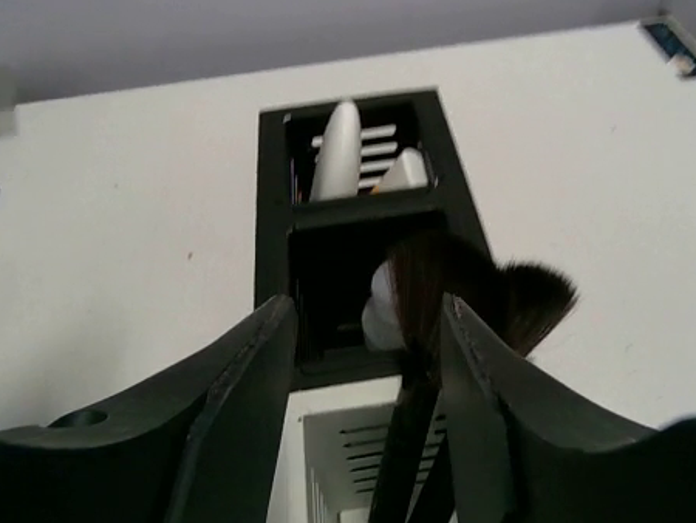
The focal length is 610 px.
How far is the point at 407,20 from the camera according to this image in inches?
25.78

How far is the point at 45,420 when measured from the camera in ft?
1.286

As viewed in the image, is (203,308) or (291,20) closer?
(203,308)

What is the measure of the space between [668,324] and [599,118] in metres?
0.222

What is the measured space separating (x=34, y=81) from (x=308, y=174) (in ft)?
1.522

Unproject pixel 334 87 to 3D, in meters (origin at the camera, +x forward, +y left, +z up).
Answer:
(0.601, 0.013, 0.173)

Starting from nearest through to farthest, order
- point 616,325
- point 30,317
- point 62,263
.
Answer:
point 616,325 → point 30,317 → point 62,263

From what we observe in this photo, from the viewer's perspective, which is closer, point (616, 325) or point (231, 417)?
point (231, 417)

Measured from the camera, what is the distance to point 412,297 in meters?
0.211

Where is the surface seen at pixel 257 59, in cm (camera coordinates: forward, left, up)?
(67.5, 10.0, 22.5)

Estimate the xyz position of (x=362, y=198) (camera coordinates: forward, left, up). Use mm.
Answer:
(299, -8, 31)

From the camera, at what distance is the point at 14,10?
24.39 inches

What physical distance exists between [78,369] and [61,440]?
385 millimetres

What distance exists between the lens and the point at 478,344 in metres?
0.110

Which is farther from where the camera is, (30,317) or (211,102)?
(211,102)

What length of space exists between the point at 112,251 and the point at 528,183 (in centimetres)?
33.4

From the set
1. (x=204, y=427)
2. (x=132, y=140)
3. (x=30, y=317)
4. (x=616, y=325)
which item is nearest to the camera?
(x=204, y=427)

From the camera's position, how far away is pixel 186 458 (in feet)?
0.240

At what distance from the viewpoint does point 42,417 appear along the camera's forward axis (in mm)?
394

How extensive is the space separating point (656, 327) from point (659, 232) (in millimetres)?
86

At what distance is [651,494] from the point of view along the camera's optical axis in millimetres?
38

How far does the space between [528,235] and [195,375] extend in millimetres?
381

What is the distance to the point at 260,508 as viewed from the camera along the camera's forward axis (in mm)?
114
